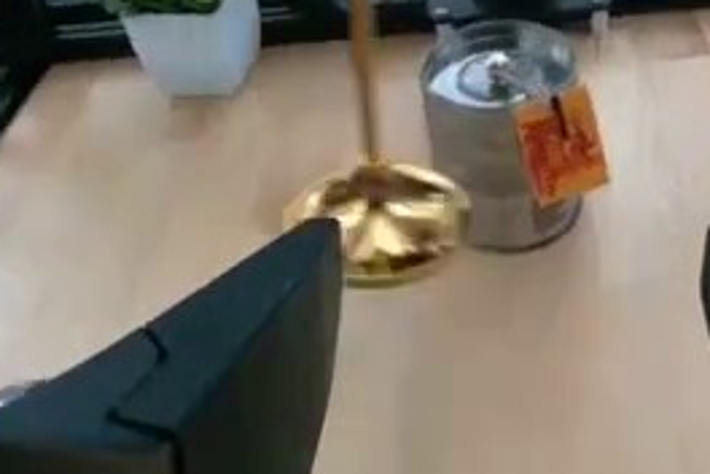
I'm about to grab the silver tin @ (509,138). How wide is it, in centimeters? 8 centimeters
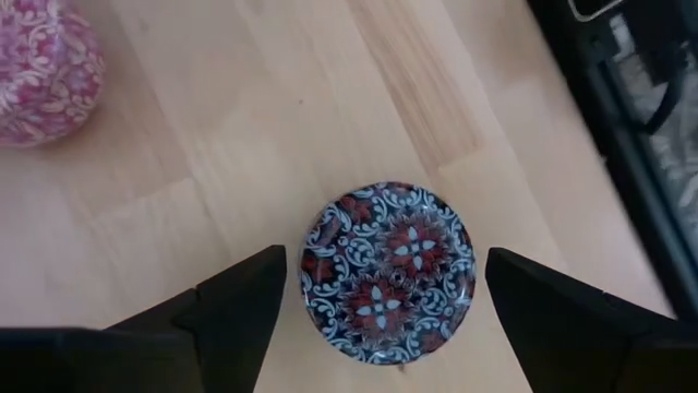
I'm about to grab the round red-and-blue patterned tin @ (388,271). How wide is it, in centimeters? 6 centimeters
